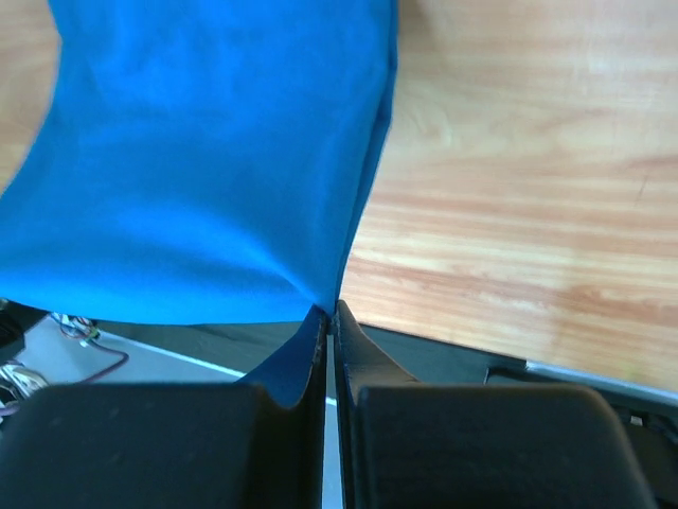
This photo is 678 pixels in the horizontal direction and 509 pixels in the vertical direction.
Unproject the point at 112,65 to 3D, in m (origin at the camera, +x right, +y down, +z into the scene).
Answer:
(-0.139, -0.118, 0.255)

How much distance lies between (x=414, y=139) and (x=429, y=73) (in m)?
0.04

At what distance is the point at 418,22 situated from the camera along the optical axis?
20.2 cm

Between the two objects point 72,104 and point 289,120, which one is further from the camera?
point 72,104

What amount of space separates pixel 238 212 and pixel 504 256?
16.9cm

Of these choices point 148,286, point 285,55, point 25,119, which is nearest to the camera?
point 148,286

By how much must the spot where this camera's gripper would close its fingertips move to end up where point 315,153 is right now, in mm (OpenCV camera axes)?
(-9, -72, 63)

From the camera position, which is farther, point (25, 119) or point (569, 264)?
point (25, 119)

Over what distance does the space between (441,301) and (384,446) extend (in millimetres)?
285

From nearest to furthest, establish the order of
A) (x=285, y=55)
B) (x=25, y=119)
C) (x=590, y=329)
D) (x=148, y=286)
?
(x=148, y=286) < (x=285, y=55) < (x=590, y=329) < (x=25, y=119)

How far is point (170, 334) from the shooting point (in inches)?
18.63

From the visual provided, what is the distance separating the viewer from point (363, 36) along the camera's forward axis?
0.20 m

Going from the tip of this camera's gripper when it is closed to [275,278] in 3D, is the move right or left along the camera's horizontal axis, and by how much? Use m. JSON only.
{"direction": "left", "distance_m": 0.025}

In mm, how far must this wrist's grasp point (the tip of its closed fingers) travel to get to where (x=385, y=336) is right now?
209

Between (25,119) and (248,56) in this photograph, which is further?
(25,119)

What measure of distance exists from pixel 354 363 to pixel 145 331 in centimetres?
46.9

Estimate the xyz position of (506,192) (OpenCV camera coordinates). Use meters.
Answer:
(0.100, -0.035, 0.237)

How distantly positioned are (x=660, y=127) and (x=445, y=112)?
0.330 ft

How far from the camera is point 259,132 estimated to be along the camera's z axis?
0.747 feet

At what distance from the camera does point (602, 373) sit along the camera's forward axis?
0.951 ft

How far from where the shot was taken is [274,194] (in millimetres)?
207

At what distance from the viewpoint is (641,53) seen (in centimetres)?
17.8

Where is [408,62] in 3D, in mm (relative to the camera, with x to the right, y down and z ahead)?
(39, -100, 215)

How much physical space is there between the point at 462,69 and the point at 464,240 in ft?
0.34

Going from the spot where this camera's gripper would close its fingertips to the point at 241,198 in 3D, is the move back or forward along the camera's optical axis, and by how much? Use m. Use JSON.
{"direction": "forward", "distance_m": 0.060}

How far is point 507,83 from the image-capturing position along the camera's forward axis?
0.670 ft

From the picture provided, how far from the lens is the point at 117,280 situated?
0.658 feet
